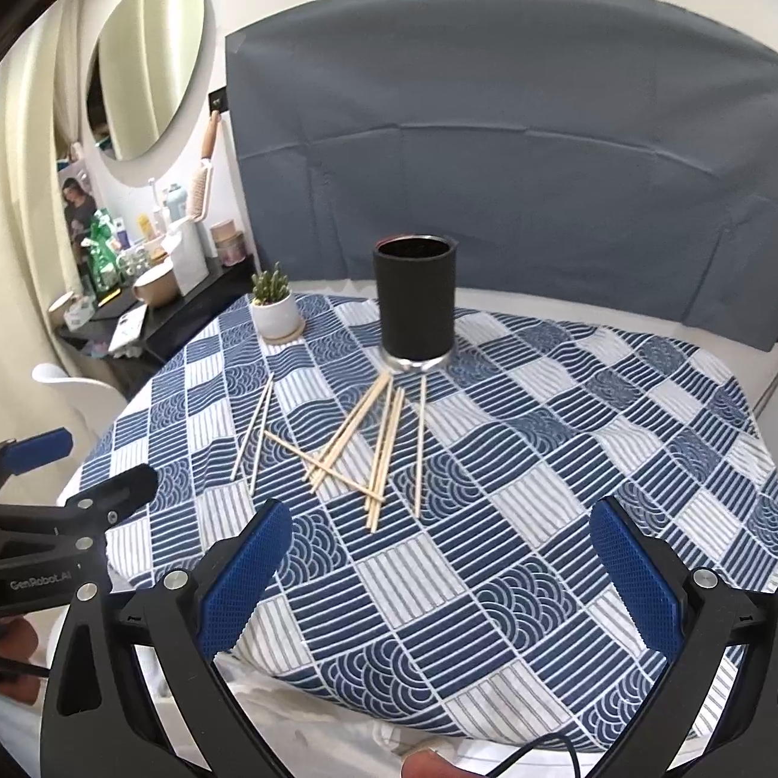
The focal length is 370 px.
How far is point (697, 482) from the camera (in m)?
0.353
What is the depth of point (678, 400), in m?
0.453
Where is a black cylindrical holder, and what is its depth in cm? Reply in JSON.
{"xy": [415, 269], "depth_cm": 41.7}
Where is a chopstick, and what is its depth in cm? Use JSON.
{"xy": [273, 435], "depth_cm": 41.7}
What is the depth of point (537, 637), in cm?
25.3
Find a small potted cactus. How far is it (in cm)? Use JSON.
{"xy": [276, 317], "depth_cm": 53.8}
